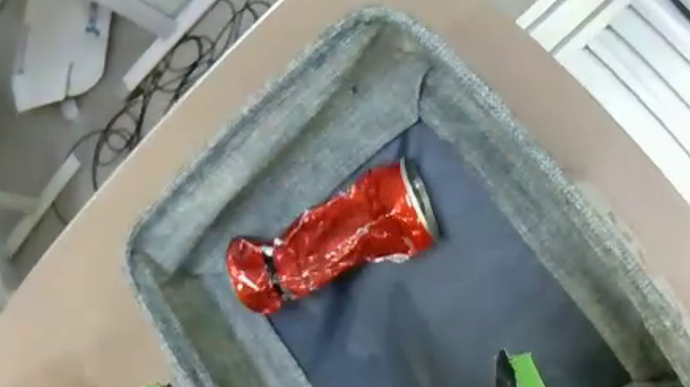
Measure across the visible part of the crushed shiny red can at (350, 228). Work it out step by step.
True size ~ 12.6 cm
Edge pixels: (231, 277), (428, 198)
Size in the image = sqrt((428 - 231)**2 + (277 - 198)**2) = 212 px
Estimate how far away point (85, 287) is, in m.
0.45
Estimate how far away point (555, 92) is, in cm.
31.8
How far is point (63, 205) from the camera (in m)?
1.69
